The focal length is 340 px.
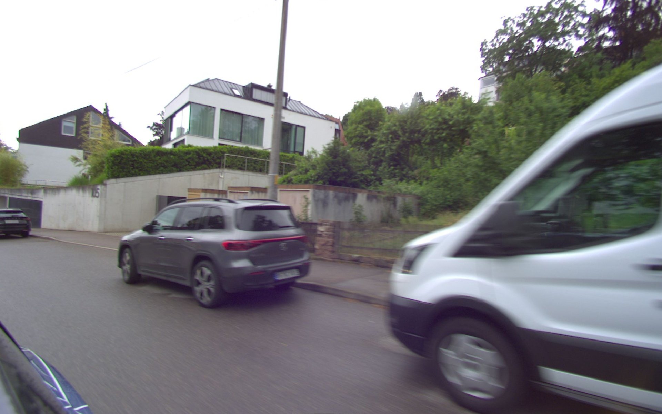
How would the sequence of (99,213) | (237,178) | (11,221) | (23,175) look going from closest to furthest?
(11,221), (99,213), (237,178), (23,175)

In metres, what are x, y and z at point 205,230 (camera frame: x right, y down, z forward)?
(-1.95, 0.39, 5.59)

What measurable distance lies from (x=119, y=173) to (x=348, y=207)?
46.7ft

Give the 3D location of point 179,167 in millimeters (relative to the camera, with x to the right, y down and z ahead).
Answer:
(-9217, -2357, 21642)

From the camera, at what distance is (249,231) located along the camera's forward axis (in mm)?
5077

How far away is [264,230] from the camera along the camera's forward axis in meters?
5.09

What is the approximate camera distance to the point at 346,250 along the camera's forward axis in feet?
30.5

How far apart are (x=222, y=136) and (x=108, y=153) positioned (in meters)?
11.3

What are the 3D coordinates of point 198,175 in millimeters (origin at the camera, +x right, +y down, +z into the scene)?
(-8174, -1887, 22049)

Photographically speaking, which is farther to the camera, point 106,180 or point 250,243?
point 106,180

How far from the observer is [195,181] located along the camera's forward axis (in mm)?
21990

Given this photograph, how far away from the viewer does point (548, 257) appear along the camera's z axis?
221 centimetres

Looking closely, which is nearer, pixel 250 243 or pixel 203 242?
pixel 250 243

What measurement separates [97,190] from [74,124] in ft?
88.3

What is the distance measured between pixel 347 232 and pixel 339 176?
11.2 m

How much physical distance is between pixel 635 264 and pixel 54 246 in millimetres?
17634

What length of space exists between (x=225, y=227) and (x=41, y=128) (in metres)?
44.2

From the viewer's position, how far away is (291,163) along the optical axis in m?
25.7

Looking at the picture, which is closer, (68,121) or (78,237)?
(78,237)

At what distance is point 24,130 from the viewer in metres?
36.5

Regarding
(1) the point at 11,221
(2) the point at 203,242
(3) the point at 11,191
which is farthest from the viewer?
(3) the point at 11,191

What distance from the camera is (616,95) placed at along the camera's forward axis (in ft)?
6.91

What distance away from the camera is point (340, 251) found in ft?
30.2
